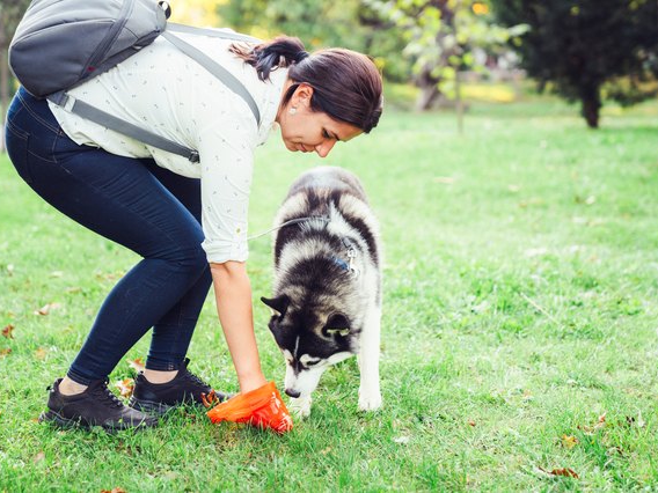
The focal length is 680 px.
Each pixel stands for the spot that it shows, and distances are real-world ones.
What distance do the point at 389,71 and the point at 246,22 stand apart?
5.43m

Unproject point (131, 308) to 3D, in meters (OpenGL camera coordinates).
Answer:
(-0.78, -0.25, -2.71)

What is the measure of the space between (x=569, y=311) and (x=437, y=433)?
5.70 feet

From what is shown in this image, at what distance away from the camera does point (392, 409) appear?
3.18 meters

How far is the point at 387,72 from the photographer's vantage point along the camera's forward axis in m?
24.3

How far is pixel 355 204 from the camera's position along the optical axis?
12.7ft

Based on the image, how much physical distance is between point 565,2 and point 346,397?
11.9 metres

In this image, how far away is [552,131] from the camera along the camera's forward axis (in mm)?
12747

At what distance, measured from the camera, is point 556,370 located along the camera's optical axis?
3.55 m

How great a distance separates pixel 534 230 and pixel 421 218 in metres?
1.17

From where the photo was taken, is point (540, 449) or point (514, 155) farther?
point (514, 155)

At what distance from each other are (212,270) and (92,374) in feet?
2.40

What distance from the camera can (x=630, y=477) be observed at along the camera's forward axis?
8.37 feet

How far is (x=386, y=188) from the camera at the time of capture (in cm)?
851

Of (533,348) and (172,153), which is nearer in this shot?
(172,153)

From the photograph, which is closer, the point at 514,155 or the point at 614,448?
the point at 614,448

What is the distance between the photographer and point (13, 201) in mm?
7358

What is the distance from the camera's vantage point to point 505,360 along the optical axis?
3707 mm

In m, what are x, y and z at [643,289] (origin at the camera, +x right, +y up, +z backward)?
(2.16, -0.30, -4.71)

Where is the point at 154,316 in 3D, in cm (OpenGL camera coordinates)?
(-71, -29, -278)

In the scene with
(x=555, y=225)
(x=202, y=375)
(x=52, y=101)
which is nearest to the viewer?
(x=52, y=101)

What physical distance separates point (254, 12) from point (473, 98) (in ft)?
28.6

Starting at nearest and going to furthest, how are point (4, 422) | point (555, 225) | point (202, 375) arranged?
point (4, 422), point (202, 375), point (555, 225)
